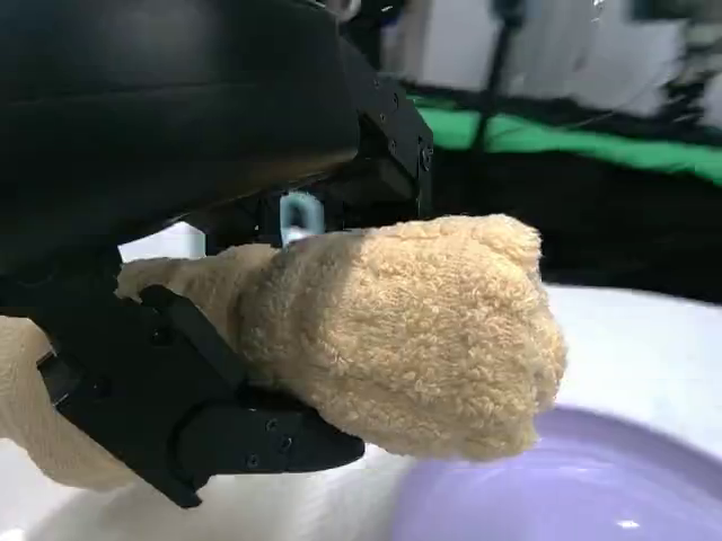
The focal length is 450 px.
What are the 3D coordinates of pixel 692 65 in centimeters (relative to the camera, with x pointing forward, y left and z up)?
(110.4, -81.7, 52.2)

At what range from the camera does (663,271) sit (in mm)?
695

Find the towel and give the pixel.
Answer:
(417, 331)

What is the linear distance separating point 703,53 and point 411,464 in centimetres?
134.6

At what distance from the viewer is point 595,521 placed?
20.7 cm

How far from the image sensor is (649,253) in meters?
0.695

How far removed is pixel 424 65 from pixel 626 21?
562 millimetres

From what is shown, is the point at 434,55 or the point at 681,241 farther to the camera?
the point at 434,55

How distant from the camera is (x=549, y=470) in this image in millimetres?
231

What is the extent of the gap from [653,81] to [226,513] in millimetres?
1450

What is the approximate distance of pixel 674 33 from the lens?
1119 millimetres

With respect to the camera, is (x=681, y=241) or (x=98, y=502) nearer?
(x=98, y=502)

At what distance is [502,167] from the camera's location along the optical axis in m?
0.737

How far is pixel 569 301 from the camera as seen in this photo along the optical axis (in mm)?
429

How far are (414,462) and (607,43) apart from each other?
1388mm

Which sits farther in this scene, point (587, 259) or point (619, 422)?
point (587, 259)

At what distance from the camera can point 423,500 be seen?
20.2cm

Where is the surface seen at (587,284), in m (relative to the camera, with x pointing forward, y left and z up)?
(0.744, -0.370, -0.021)
